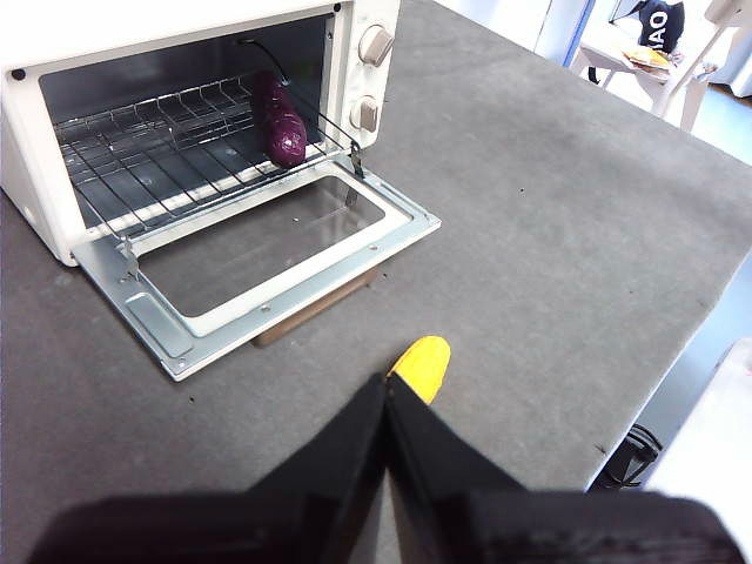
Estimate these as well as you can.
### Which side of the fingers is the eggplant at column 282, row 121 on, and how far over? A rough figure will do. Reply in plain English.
For the eggplant at column 282, row 121: 4 in to the left.

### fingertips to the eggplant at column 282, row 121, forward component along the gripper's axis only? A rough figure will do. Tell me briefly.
15 in in the pointing direction.

